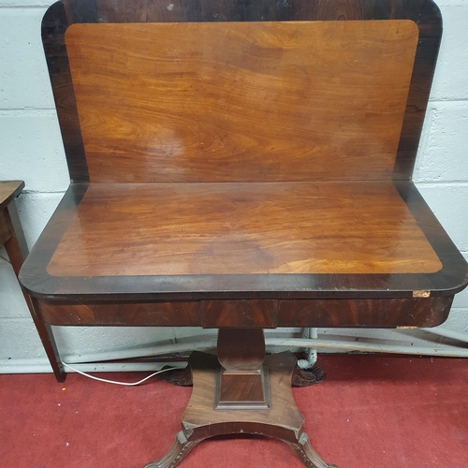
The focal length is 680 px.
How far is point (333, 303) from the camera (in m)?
1.549
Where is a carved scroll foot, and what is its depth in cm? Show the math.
Position in the image: (307, 376)
Edges: (292, 378), (324, 374)
Apparent size = √((324 - 292)² + (378 - 374)²) = 32 px
Real size ≈ 10.5 cm
Distance = focal length × real size / apparent size = 680 × 10.5 / 32 = 223.1 cm
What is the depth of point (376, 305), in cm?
154.7
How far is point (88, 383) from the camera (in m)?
2.279
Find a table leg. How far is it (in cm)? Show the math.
Position in the image: (16, 261)
Edges: (8, 205), (59, 381)
Apparent size = √((59 - 8)² + (381 - 205)²) = 183 px
Real size ≈ 53.3 cm
Distance = focal length × real size / apparent size = 680 × 53.3 / 183 = 198.1 cm
